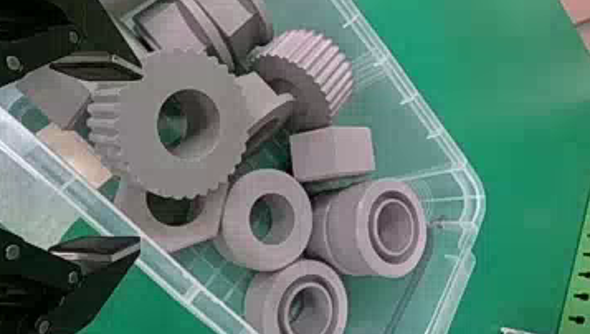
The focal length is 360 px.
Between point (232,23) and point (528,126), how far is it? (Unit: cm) Around 69.0 cm, point to point.
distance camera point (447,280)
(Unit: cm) Approximately 33.9 cm.
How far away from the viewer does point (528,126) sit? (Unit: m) 0.742 m, roughly.
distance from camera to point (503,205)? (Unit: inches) 25.6 in.
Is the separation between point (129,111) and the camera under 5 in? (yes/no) No
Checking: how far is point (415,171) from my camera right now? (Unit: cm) 41.8 cm.
